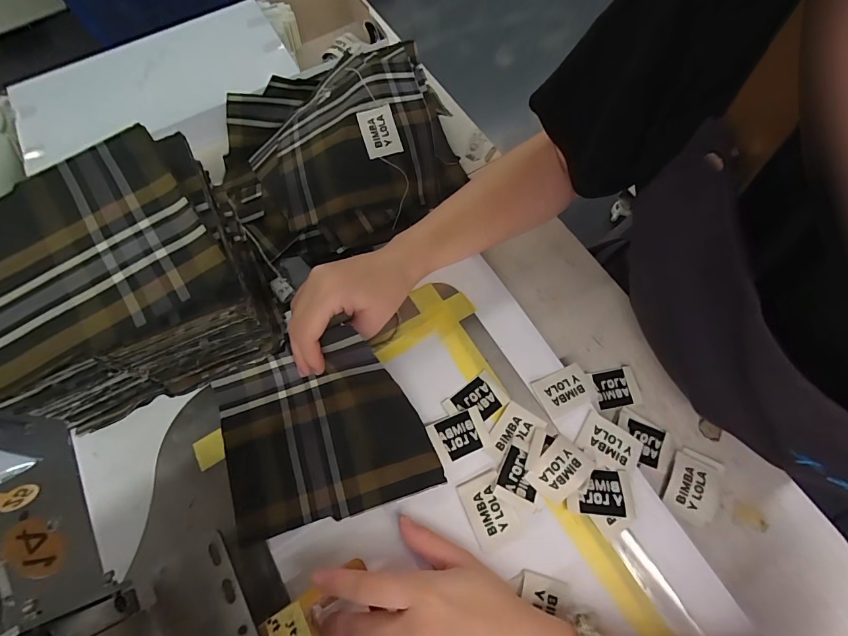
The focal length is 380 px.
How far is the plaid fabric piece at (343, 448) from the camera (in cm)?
29.3
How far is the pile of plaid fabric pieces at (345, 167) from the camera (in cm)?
39.9
